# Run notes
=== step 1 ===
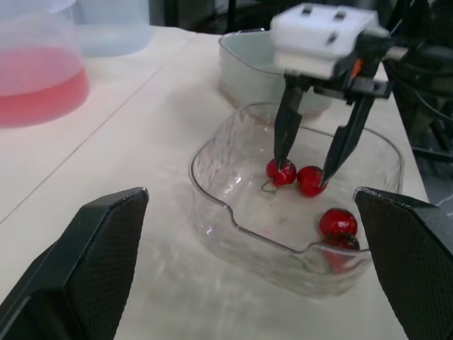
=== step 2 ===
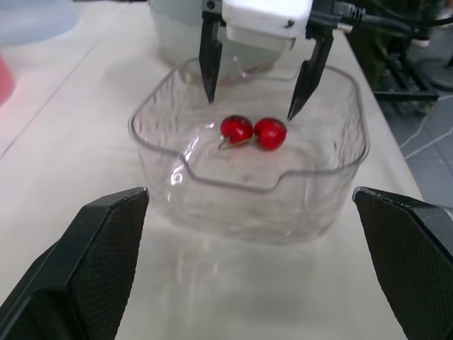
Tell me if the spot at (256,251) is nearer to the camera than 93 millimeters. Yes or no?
No.
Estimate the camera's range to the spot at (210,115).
Around 338 millimeters.
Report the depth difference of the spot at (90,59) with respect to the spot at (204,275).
Around 241 millimeters.
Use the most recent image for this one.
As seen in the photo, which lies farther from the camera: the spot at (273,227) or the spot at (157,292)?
The spot at (273,227).
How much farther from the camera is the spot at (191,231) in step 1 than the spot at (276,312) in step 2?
81 millimeters.
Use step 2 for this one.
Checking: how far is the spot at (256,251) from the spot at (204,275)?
Around 41 millimeters.
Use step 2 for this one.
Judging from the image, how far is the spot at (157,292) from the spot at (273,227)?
Around 98 millimeters.
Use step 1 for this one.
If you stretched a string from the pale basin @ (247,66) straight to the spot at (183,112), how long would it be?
Around 109 millimeters.
